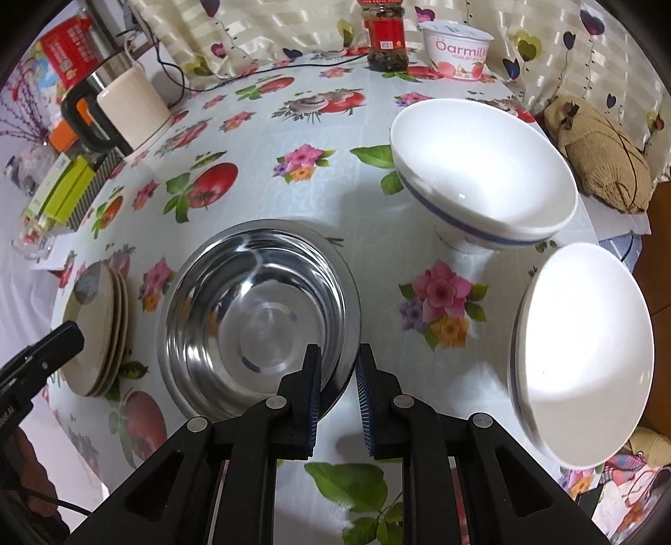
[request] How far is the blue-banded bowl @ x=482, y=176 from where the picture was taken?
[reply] I'd say 0.137 metres.
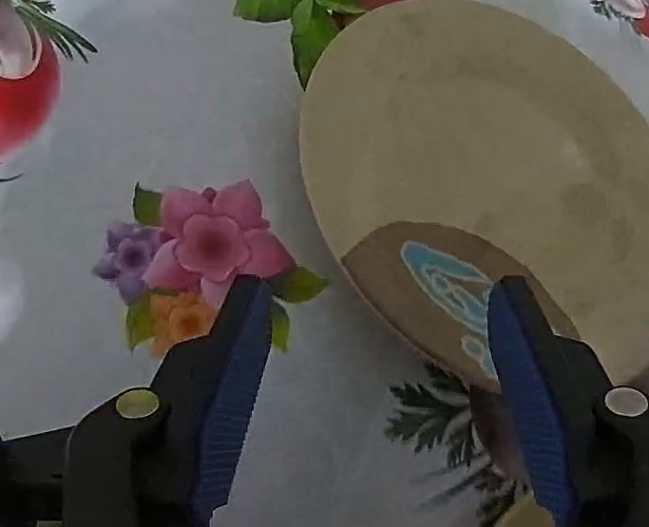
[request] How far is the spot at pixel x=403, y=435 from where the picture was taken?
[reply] I'd say 0.153 metres.
